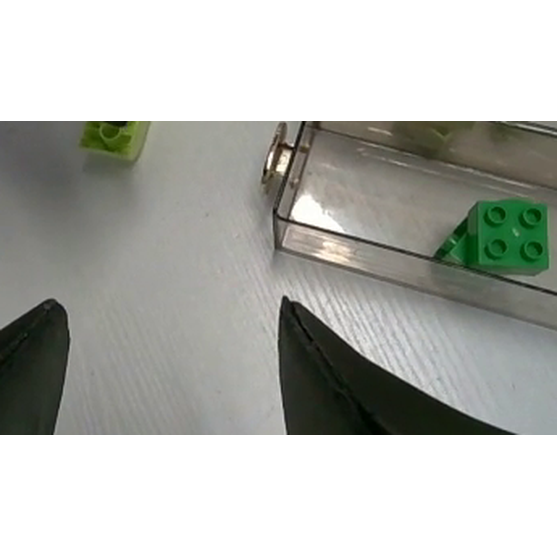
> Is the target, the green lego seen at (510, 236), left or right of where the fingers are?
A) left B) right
B)
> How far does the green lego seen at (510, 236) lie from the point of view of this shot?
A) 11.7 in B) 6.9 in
A)
